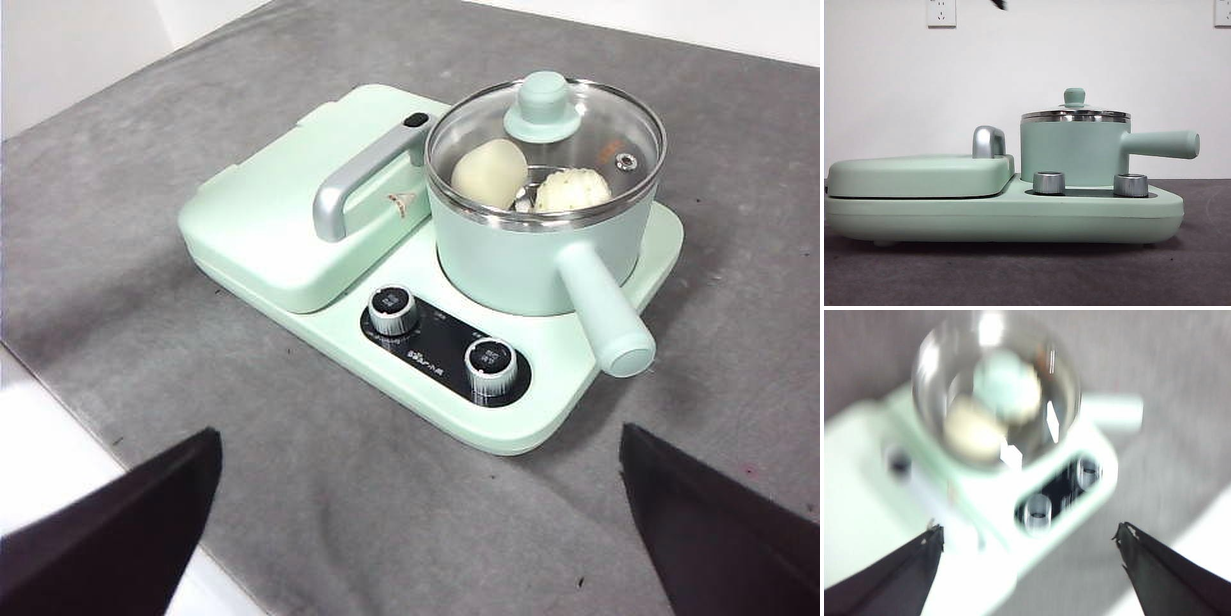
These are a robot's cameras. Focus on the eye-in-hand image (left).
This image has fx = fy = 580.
[request] Report the depth value at the smooth cream roll at [489, 171]. I need it in mm. Number only.
[reply] 417
[request] Report the depth value at the pleated round bun at [572, 192]. I need it in mm. Number only.
[reply] 386
[request] Report the depth value at the spot at [460, 148]. I need it in mm. Number only.
[reply] 429
